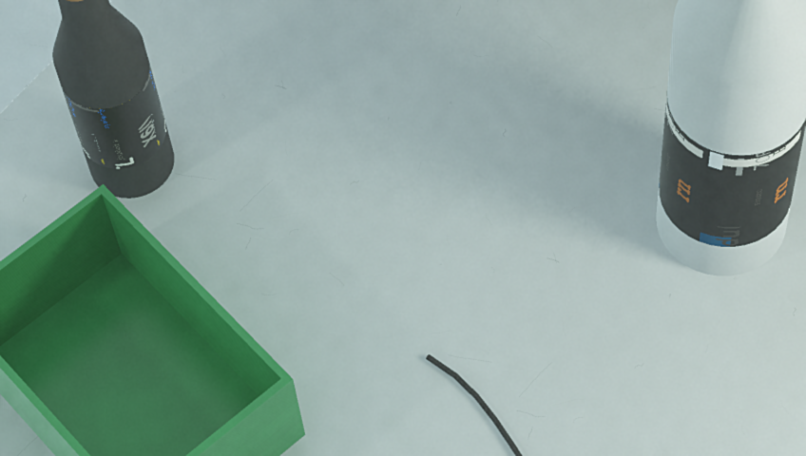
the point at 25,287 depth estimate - 1.48 metres
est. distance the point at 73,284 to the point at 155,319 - 0.06 metres
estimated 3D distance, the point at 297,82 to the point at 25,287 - 0.26 metres
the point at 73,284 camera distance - 1.52 metres
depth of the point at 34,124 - 1.60 metres
